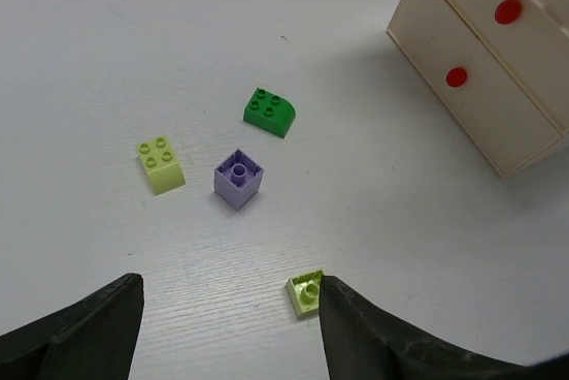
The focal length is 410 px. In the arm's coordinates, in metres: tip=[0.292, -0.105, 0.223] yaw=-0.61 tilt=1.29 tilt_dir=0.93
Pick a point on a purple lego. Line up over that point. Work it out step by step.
Purple lego: at (238, 179)
Where the gripper would land: (212, 354)
Gap right in the picture ≈ 0.016 m
Gap up in the picture ≈ 0.143 m
Picture right, in the arm's axes = (cos(yaw), sin(yaw)) = (cos(-0.61), sin(-0.61)) = (0.820, -0.573)
Picture up, in the arm's axes = (-sin(yaw), cos(yaw)) = (0.573, 0.820)
Move = gap right × picture right + gap up × picture up = 0.016 × (0.820, -0.573) + 0.143 × (0.573, 0.820) = (0.095, 0.108) m
New position = tip + move = (0.292, -0.105) + (0.095, 0.108) = (0.387, 0.003) m
Distance to move = √(0.095² + 0.108²) = 0.144 m
Lined up to begin with (within 0.02 m)? 0.144 ≥ 0.02, so no
